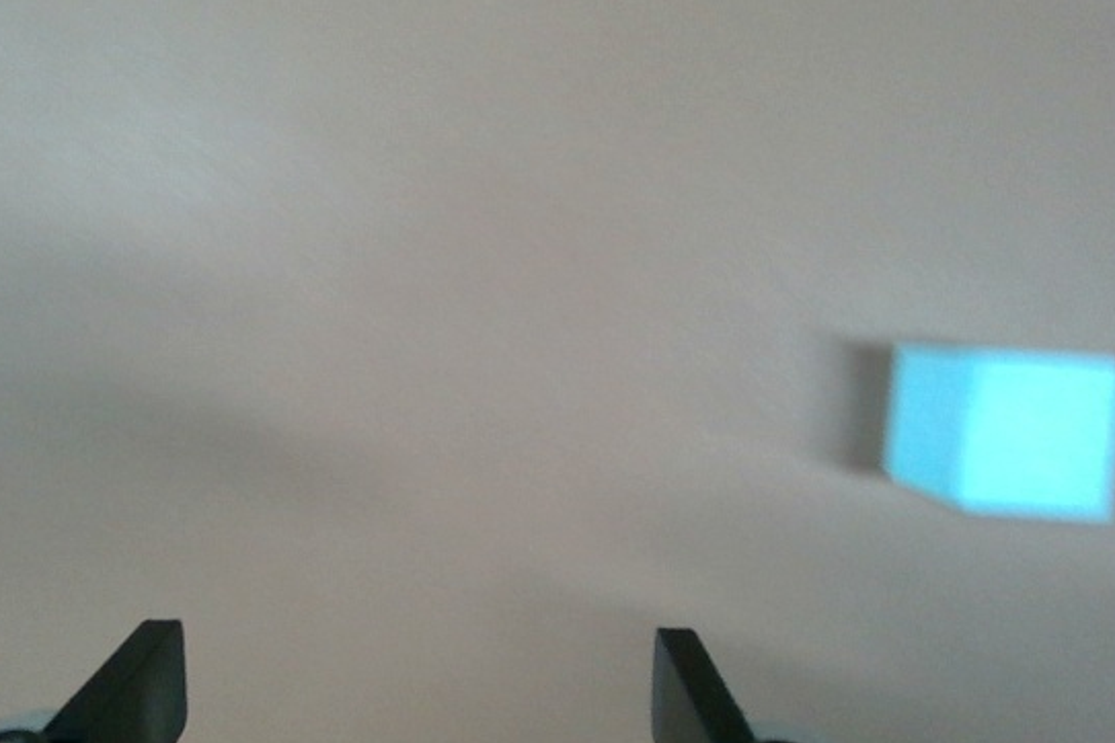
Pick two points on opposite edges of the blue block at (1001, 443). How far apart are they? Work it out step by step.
Real size ≈ 6.6 cm
Endpoints: (997, 513), (1008, 351)
Size in the image = √((1008 - 997)² + (513 - 351)²) = 162 px
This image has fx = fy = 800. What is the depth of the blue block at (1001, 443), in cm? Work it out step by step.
Depth = focal length · real size / size in the image = 800 · 6.6 / 162 = 32.6 cm
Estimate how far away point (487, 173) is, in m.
0.375
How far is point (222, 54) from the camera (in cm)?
37.6
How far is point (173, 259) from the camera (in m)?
0.382
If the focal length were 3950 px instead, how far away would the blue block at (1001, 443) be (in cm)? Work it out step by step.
Depth = focal length · real size / size in the image = 3950 · 6.6 / 162 = 160.9 cm
